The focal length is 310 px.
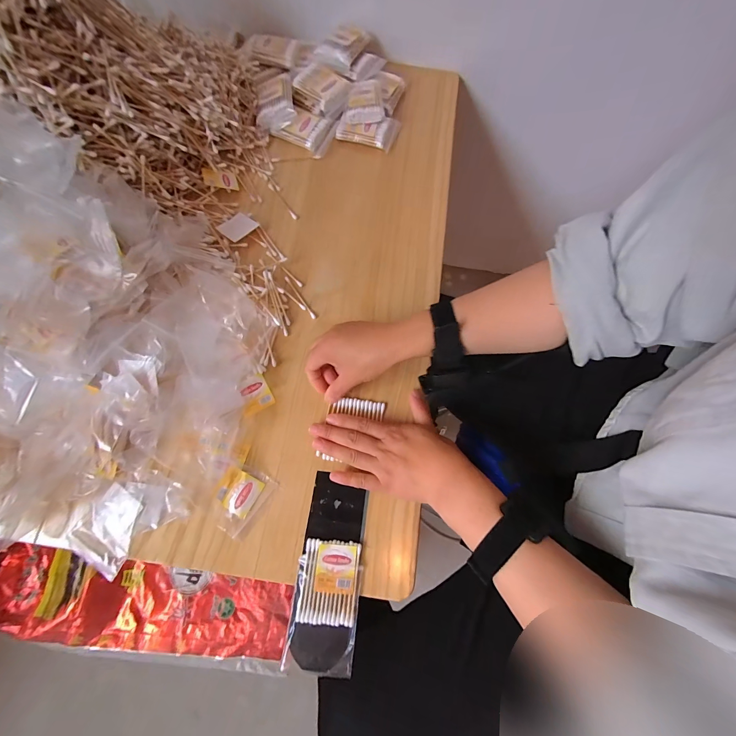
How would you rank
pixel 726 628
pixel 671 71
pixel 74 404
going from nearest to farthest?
pixel 726 628
pixel 74 404
pixel 671 71

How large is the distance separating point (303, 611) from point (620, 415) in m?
0.36

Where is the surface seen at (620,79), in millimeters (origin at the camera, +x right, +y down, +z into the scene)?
(367, -421, 457)

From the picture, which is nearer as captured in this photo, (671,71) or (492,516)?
(492,516)

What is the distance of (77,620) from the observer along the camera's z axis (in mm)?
708

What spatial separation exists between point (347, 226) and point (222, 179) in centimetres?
18.6

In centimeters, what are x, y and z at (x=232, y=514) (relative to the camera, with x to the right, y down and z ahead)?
(-14.2, 15.3, 32.7)

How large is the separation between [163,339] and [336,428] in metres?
0.21

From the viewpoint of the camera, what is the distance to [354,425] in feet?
1.14

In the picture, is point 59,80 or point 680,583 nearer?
point 680,583

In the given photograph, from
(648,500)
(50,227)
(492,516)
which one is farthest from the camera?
(50,227)

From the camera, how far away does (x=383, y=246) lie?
43.9 cm

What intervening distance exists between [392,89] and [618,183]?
49.2 cm

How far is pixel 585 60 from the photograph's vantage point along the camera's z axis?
1.437ft

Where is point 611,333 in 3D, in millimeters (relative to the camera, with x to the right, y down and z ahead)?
(184, -26, 237)

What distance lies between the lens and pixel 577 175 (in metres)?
0.65

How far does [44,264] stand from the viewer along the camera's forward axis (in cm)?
31.1

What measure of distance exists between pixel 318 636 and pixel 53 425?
34.5 cm

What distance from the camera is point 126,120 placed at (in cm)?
36.5

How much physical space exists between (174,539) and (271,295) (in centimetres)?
28.7

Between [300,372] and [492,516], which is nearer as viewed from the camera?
[492,516]

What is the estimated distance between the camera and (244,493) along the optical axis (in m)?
0.33

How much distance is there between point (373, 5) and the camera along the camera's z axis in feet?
1.45
